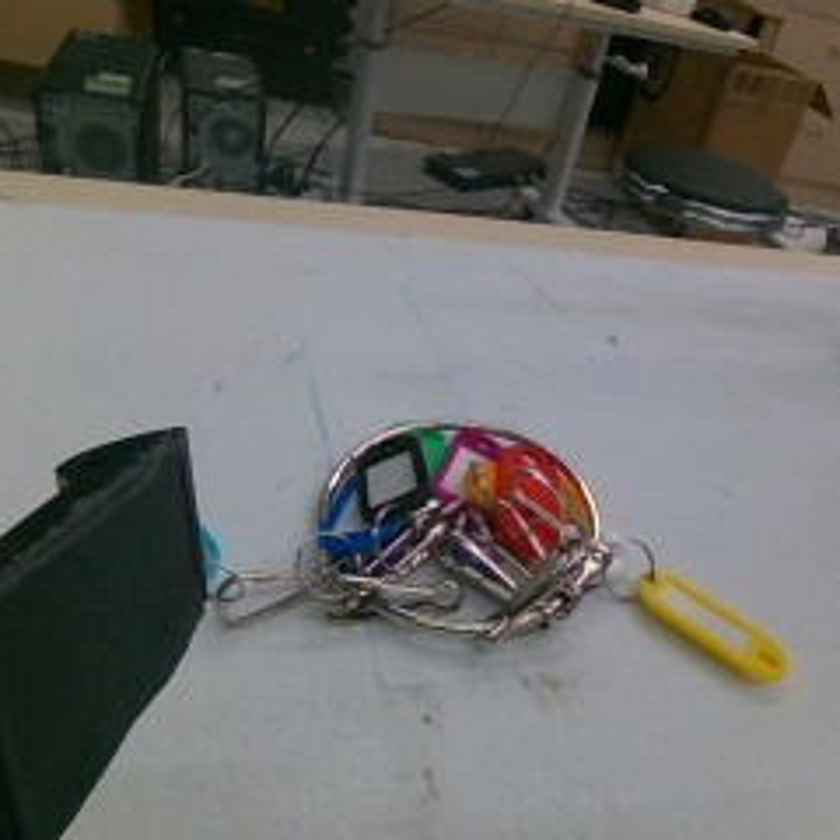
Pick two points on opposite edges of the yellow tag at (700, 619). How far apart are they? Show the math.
True size ≈ 4.6 cm
Endpoints: (643, 583), (782, 671)
Apparent size = √((782 − 643)² + (671 − 583)²) = 165 px
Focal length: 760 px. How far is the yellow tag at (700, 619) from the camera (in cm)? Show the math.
Depth = focal length × true size / apparent size = 760 × 4.6 / 165 = 21.2 cm
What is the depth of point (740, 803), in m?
0.183
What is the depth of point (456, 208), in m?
2.142
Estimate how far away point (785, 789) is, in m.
0.189
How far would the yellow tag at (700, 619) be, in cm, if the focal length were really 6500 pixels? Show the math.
Depth = focal length × true size / apparent size = 6500 × 4.6 / 165 = 181.2 cm
